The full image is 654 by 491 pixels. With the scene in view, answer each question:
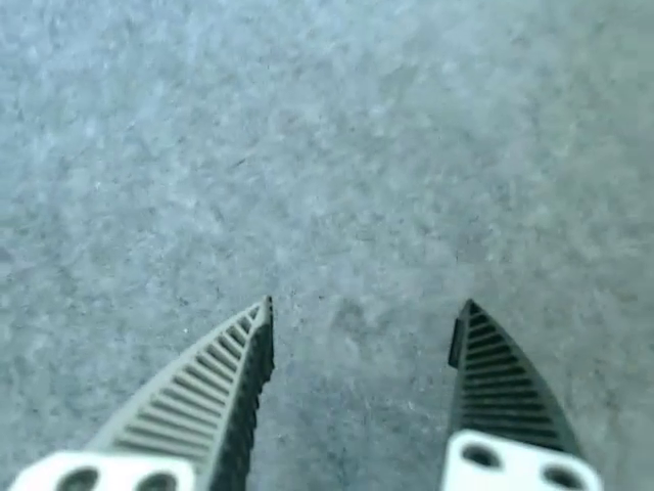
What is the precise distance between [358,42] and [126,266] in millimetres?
143

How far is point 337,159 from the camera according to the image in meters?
0.20

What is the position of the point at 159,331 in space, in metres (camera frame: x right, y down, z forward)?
(-0.064, 0.032, 0.178)

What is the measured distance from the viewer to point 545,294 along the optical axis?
196mm

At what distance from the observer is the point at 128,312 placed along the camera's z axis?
17.9 cm

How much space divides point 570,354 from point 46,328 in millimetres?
207

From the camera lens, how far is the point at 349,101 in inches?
8.19

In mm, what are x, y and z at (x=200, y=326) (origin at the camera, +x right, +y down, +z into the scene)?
(-49, 30, 180)

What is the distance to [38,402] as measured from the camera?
0.17 meters

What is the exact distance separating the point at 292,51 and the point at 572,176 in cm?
13.9

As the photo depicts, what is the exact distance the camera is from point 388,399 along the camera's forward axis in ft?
0.60

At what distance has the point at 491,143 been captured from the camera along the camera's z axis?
20.9 centimetres

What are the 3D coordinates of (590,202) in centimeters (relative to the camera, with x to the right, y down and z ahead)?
(11.9, -2.1, 20.9)

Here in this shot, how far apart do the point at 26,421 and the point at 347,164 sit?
15.8 cm

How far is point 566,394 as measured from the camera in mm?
187

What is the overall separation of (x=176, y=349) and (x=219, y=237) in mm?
47

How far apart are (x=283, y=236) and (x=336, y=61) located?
0.09 metres

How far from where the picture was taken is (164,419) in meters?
0.09
